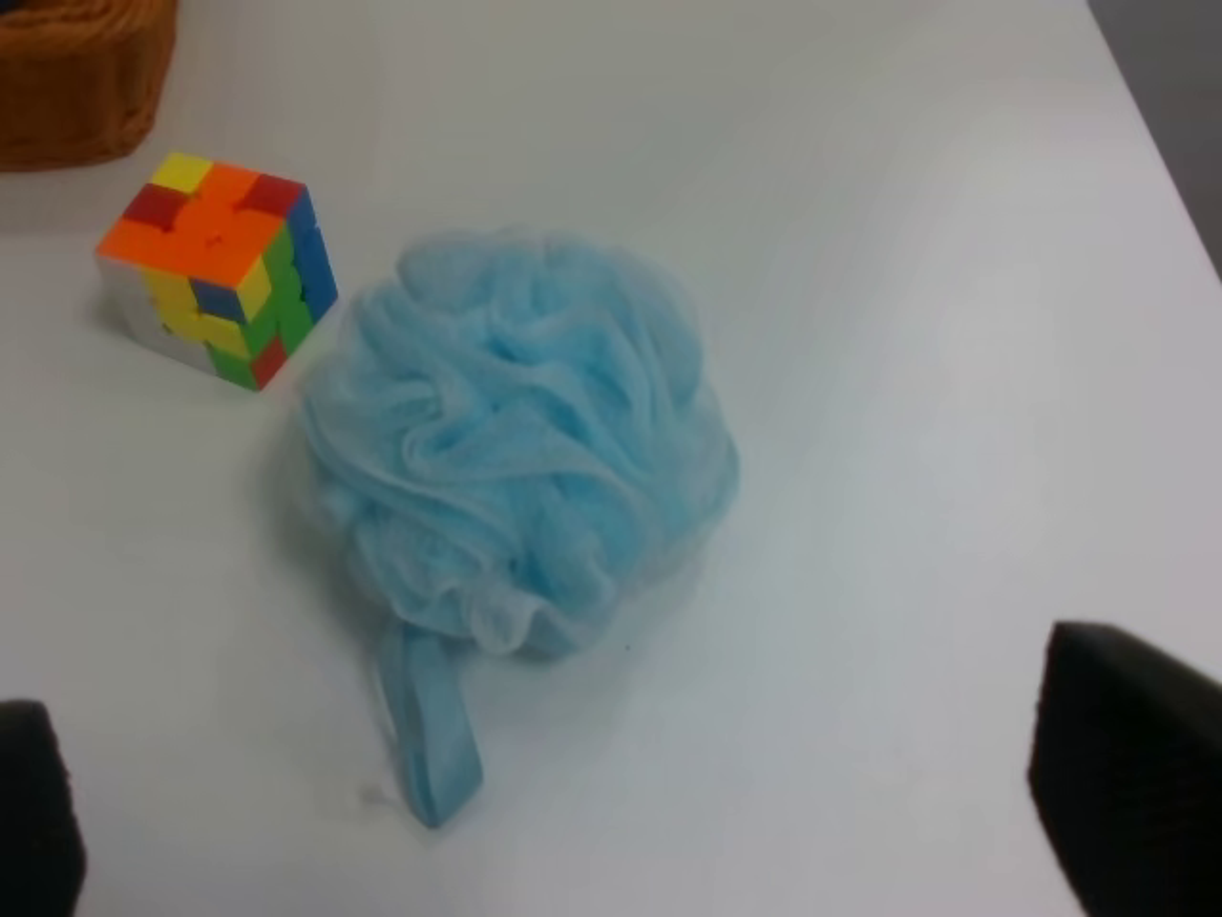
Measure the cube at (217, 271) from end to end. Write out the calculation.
Real size ~ 7.3 cm
Edges: (155, 350), (290, 179)
Size in the image = sqrt((290 - 155)**2 + (350 - 179)**2) = 218 px
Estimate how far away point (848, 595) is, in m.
0.337
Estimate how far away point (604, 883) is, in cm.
28.6
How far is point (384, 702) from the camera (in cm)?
31.5
